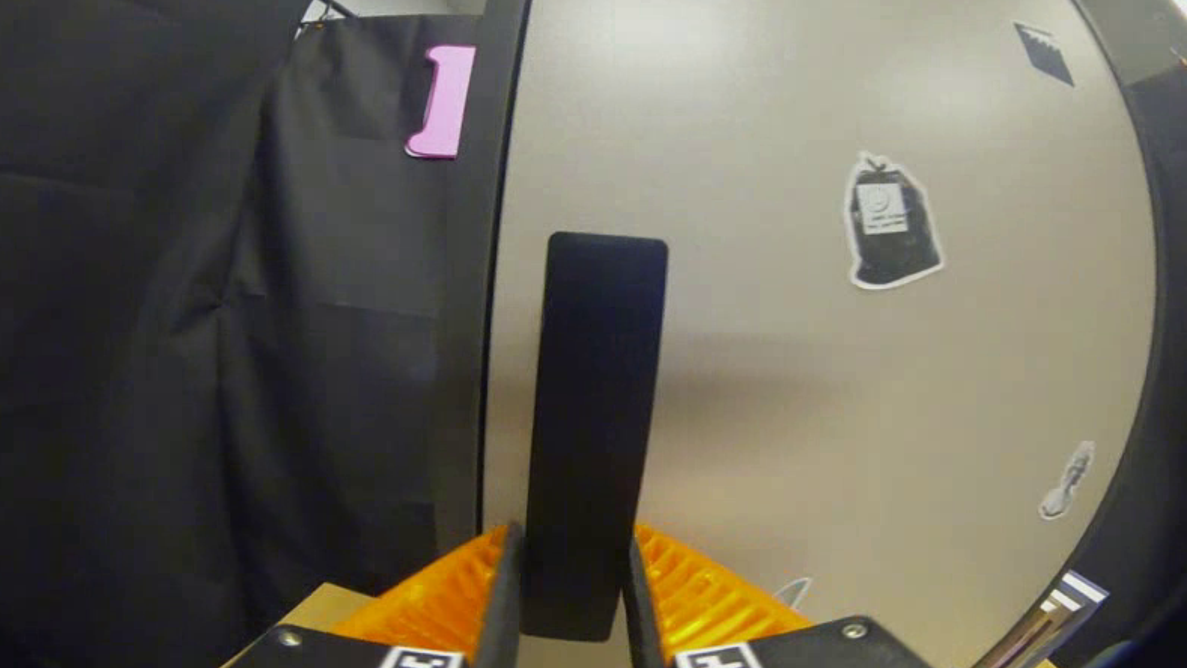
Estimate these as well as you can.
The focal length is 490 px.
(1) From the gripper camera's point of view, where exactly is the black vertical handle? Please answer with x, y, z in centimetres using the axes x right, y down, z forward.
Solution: (0.5, -0.5, 11.7)
